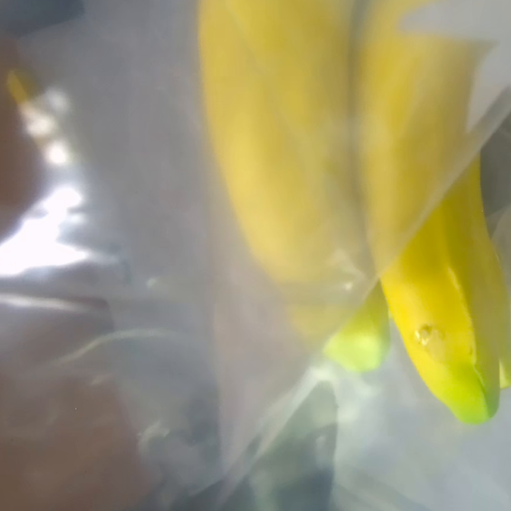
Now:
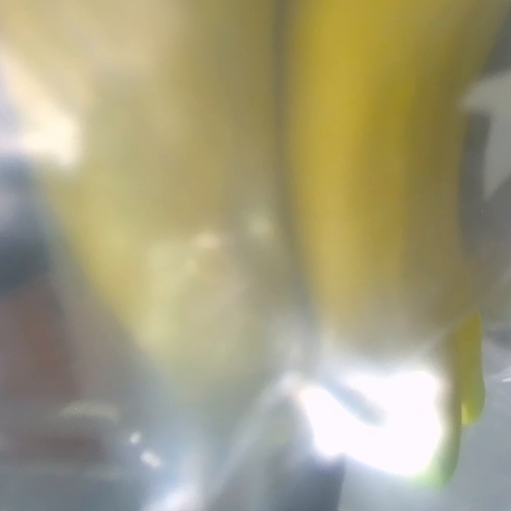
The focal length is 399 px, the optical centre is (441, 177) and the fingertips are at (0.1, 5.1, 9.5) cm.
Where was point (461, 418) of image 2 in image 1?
[499, 380]
